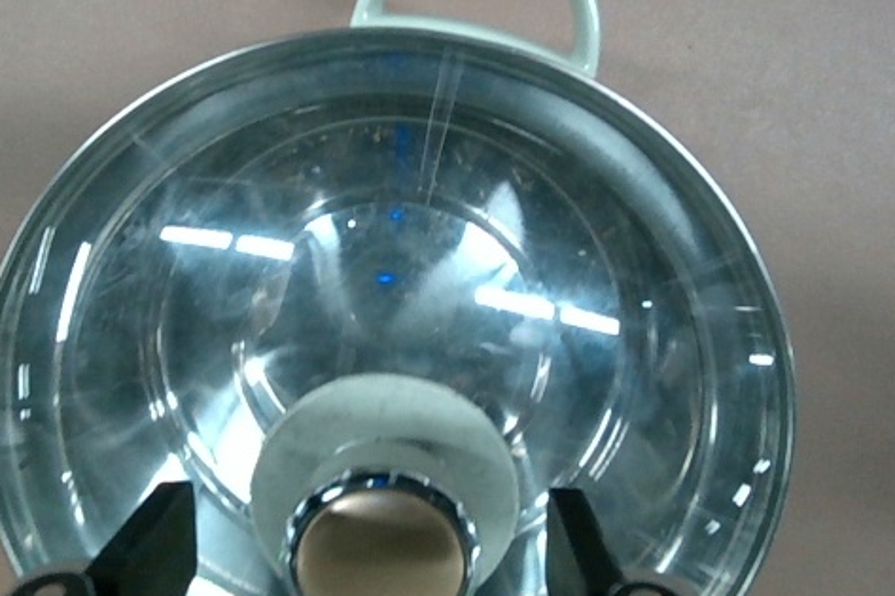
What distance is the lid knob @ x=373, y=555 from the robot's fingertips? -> Around 13 millimetres to the lid knob @ x=373, y=555.
